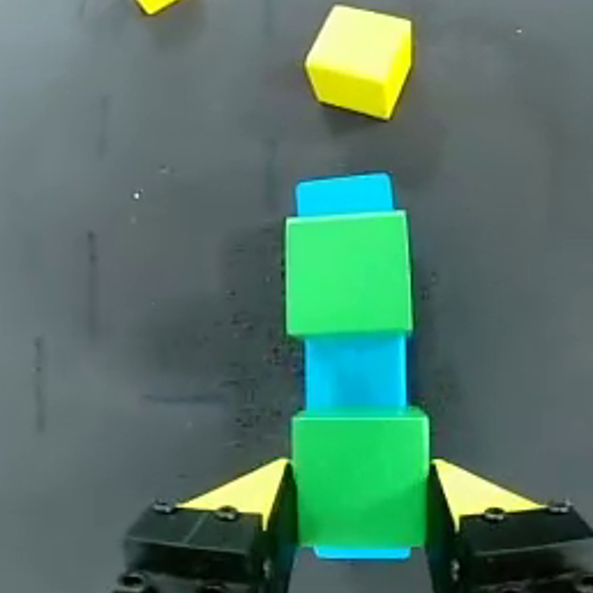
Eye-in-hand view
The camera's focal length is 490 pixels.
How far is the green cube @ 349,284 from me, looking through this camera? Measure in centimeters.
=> 11.8
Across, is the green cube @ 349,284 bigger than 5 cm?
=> No.
